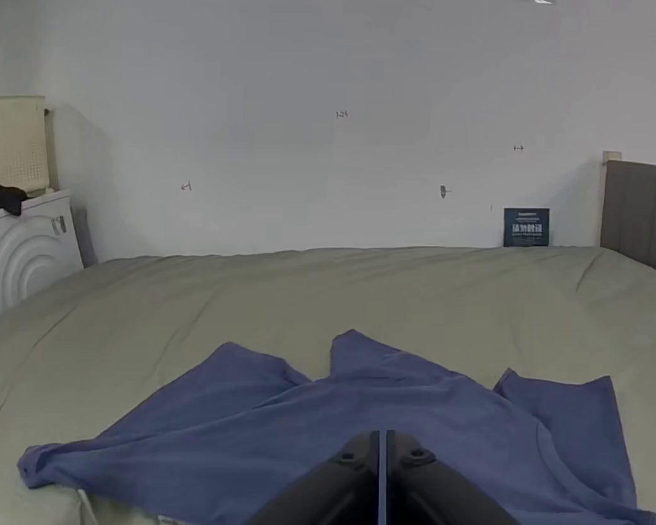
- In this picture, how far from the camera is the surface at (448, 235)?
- Roughly 123.9 centimetres
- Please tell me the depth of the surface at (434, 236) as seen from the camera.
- Roughly 124.9 centimetres
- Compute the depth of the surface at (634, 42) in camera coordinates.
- Roughly 84.9 centimetres
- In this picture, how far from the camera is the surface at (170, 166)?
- Roughly 137.1 centimetres
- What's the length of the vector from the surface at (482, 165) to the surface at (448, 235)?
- Roughly 28.1 centimetres
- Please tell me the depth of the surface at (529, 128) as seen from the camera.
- Roughly 106.6 centimetres
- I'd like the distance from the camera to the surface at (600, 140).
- Roughly 100.7 centimetres
